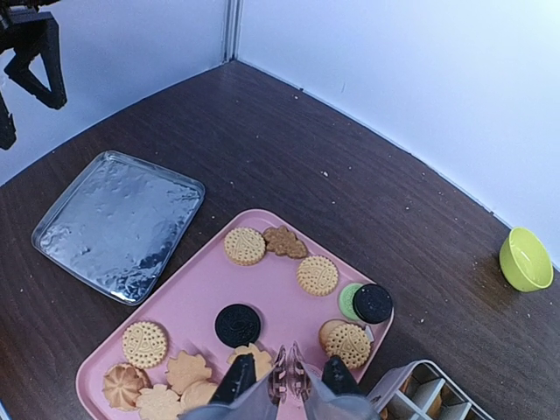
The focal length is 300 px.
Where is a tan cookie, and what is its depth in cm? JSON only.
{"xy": [318, 273], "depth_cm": 32.7}
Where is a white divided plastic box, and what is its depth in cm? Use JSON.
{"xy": [430, 384], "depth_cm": 24.0}
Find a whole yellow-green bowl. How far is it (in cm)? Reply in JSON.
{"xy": [526, 262], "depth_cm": 38.8}
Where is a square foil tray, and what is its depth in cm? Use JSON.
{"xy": [114, 229], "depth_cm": 32.4}
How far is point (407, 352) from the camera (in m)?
0.294
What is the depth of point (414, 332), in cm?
30.9
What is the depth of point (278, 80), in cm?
60.6
